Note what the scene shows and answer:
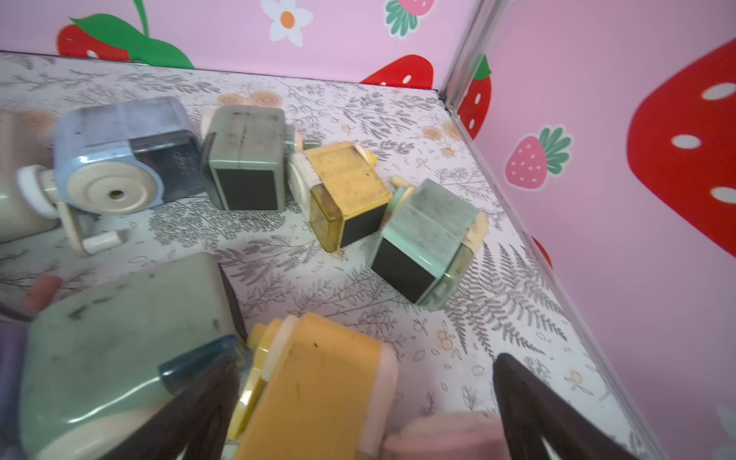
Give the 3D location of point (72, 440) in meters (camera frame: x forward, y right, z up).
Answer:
(0.099, -0.112, -0.076)

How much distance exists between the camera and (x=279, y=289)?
0.20 meters

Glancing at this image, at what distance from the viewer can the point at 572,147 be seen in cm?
28.1

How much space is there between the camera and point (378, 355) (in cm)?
14.7

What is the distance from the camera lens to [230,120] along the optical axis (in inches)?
8.23

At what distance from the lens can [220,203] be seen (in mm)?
215

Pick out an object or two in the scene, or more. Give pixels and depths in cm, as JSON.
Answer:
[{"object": "orange-yellow sharpener", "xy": [318, 390], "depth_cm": 13.2}, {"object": "grey-green sharpener", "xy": [120, 338], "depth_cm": 11.5}, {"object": "blue sharpener", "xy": [120, 160], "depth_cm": 17.6}]

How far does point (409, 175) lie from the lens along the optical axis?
304 mm

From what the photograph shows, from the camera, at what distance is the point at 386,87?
1.360ft

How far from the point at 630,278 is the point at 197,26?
0.55m

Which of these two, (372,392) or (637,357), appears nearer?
(372,392)

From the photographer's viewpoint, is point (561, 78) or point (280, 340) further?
point (561, 78)

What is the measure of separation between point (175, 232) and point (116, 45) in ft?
1.01

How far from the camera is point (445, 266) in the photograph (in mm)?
171

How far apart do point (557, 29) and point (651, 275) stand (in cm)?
25.3

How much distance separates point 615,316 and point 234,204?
0.36m

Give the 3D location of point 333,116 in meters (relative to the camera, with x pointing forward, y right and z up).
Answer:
(0.342, -0.040, 0.136)

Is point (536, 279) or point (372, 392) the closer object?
point (372, 392)
